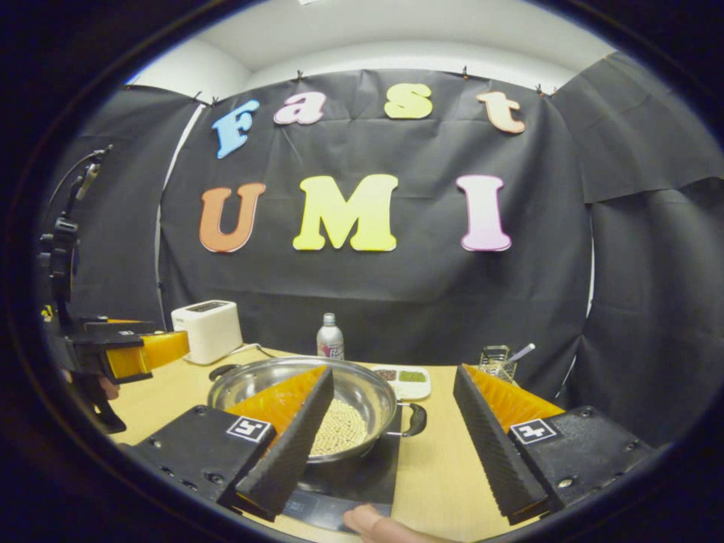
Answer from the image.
i need the depth for the pot @ (339, 427)
283 mm

Who's farther from the camera here, the spot at pixel (579, 342) or the spot at pixel (461, 121)?
The spot at pixel (461, 121)

Let me know the depth of the spot at pixel (513, 200).
663 mm

How long would a straight line from the pot @ (339, 427) to the spot at pixel (413, 285) be?
551 mm

Which has the larger depth value, the spot at pixel (521, 240) or the spot at pixel (204, 290)?
The spot at pixel (204, 290)

Is the spot at pixel (413, 285) out past 2000 mm from the camera? True or false?
False

Straight-line distance, the spot at pixel (204, 290) to the spot at pixel (472, 331)?
1083 mm

Looking at this photo, what's the depth of the spot at pixel (472, 331)?
702 mm

